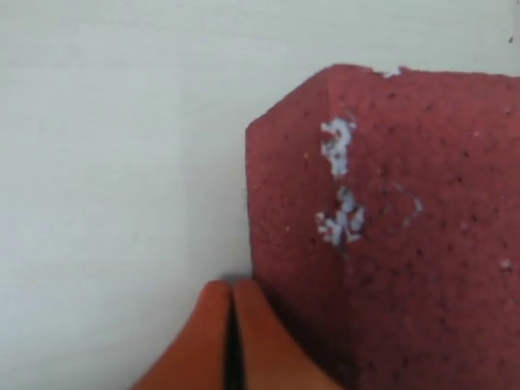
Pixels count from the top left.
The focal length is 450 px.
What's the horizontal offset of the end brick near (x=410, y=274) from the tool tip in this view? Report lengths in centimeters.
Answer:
Probably 3.3 cm to the right.
